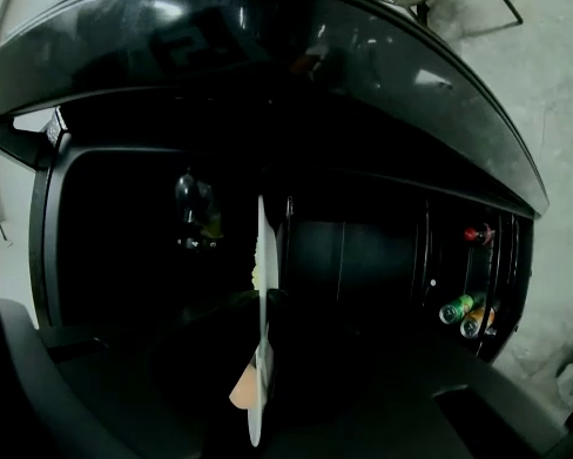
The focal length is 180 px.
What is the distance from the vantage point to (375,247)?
0.461 meters

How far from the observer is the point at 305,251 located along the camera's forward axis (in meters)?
0.414

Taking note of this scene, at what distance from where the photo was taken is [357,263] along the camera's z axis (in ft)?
1.478

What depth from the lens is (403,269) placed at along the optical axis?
48.6cm

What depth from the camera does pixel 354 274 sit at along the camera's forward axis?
45.1cm

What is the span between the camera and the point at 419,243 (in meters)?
0.470

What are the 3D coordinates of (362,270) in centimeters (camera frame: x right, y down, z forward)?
(20.0, 11.1, 45.7)

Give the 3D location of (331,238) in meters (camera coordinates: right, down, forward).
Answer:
(0.108, 0.023, 0.425)

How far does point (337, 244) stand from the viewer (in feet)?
1.412

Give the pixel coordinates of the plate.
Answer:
[261, 245]

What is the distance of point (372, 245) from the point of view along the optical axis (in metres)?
0.458
